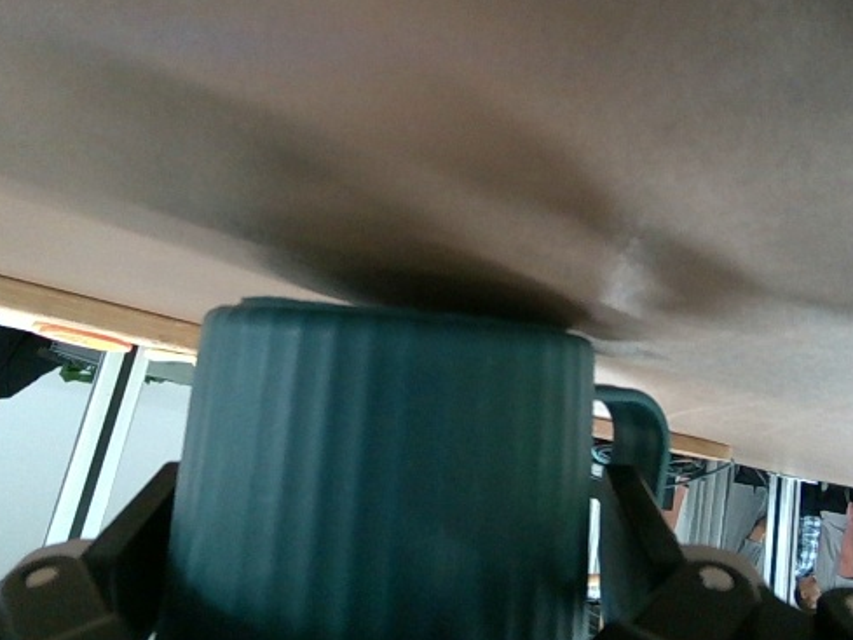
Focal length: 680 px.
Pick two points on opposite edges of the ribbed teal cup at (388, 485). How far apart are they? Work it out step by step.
Physical span ≈ 7.3 cm
Edges: (179, 476), (588, 495)
Span in pixels = √((588 - 179)² + (495 - 476)²) = 409 px
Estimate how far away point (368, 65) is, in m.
0.063
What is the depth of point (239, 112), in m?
0.079
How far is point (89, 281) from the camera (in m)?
0.296
